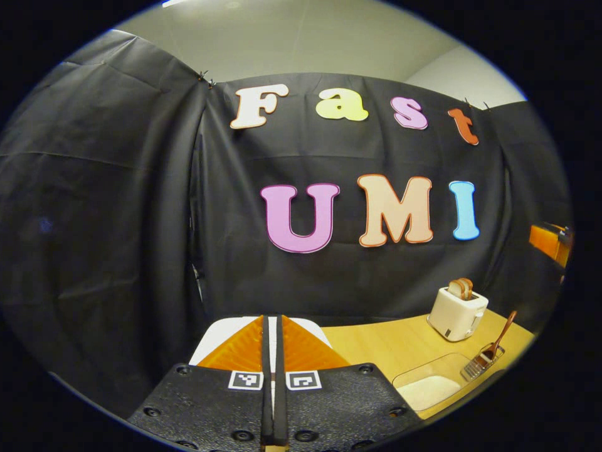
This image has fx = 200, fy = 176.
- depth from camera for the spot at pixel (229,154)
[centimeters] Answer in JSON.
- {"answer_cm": 77.1}
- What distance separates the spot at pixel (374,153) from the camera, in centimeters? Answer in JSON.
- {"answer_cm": 71.8}
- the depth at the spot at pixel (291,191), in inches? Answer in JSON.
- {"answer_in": 28.9}
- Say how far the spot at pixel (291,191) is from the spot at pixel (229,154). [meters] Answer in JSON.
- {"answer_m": 0.337}
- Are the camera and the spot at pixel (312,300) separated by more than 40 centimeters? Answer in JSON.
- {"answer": true}
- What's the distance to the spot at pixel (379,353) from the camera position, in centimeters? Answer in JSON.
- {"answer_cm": 43.0}
